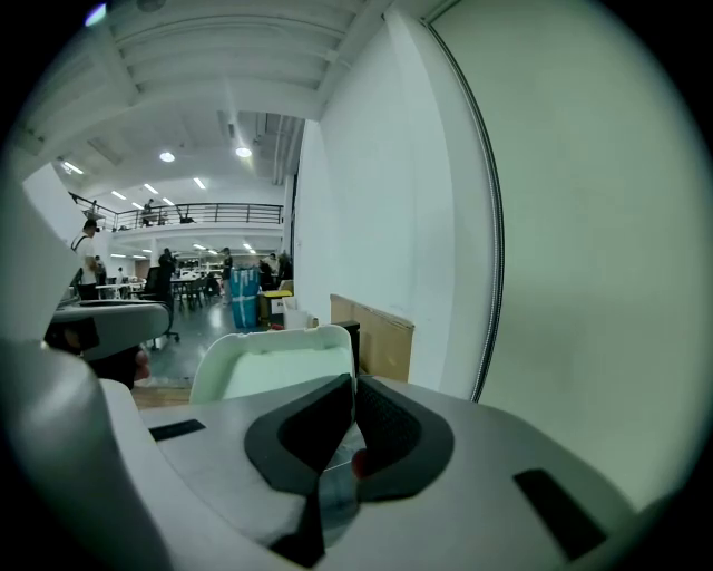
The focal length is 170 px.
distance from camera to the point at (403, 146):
377mm
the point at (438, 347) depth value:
306mm
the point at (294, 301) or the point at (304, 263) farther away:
The point at (294, 301)
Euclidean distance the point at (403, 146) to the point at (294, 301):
2332mm
